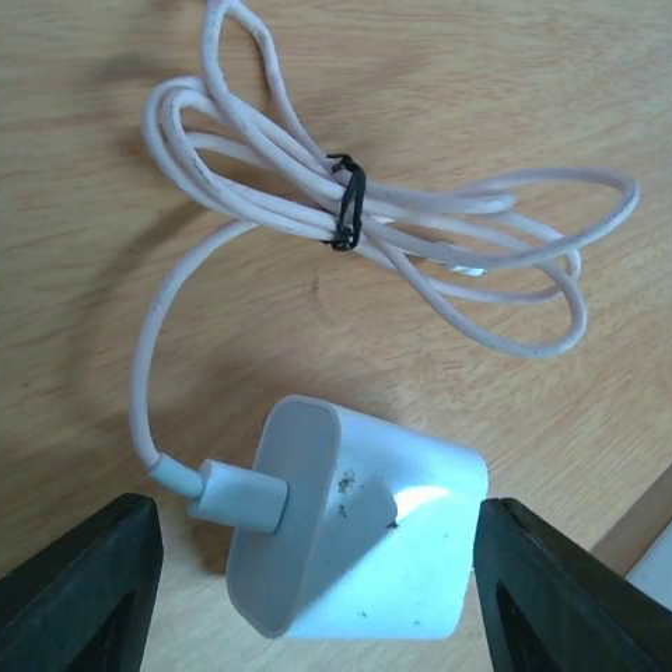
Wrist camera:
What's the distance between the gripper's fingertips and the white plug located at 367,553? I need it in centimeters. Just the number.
1.1
